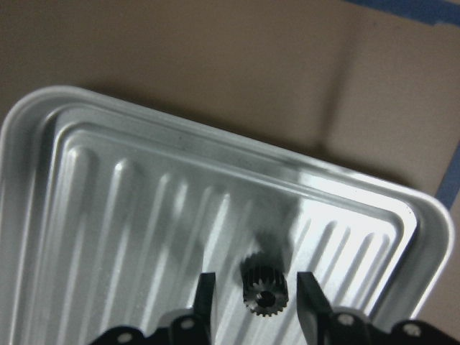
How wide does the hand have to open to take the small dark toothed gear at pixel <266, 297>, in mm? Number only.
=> 20
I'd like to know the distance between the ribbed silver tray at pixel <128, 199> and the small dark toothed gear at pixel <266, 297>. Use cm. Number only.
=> 7.8
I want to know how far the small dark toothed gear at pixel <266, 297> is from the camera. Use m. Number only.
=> 0.156
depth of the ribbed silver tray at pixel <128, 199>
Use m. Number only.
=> 0.150
